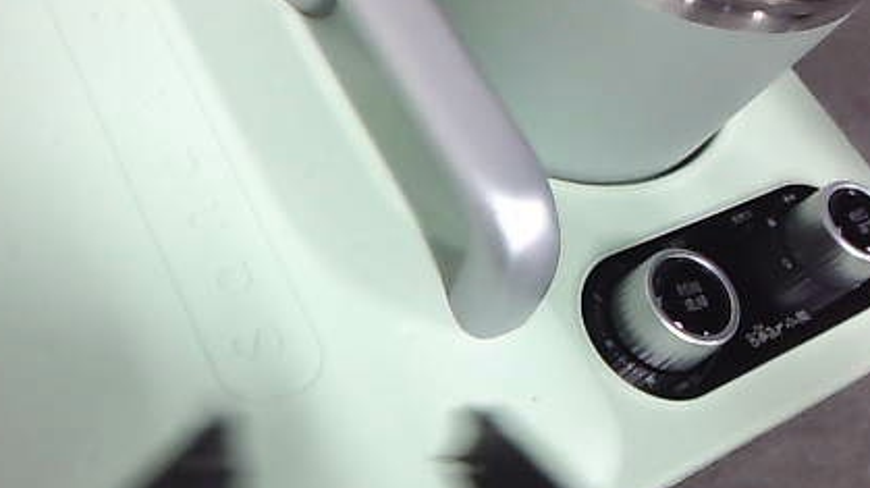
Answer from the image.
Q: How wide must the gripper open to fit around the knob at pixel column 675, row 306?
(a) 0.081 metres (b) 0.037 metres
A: b
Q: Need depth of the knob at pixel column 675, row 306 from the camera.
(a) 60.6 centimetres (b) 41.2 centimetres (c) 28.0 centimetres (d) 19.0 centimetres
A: c
